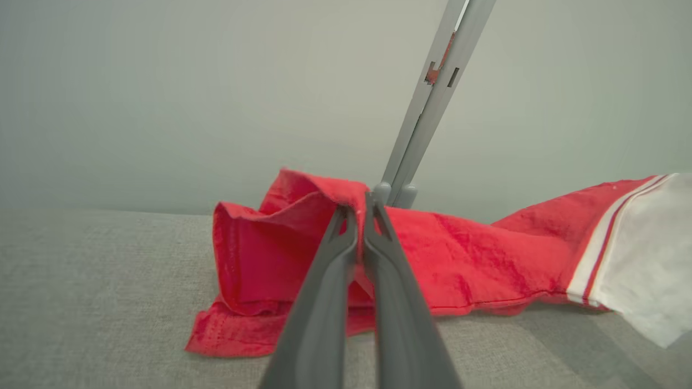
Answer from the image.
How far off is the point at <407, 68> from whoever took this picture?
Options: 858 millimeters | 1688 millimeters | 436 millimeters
436 millimeters

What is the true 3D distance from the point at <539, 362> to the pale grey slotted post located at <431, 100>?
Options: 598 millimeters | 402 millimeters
402 millimeters

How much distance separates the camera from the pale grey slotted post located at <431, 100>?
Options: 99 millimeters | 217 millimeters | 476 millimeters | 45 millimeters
476 millimeters

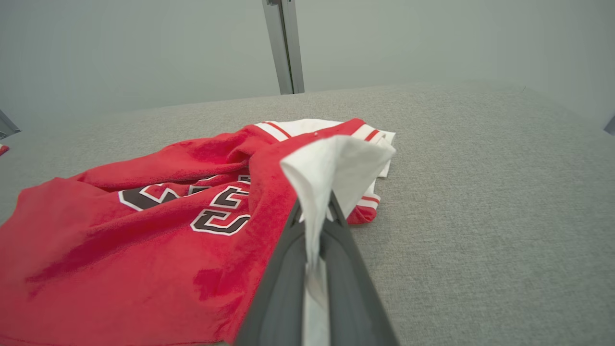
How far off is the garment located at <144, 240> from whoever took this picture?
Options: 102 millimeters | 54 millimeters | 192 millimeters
192 millimeters

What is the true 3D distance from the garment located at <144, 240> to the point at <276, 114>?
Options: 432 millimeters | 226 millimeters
226 millimeters

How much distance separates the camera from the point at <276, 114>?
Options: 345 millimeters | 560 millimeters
345 millimeters

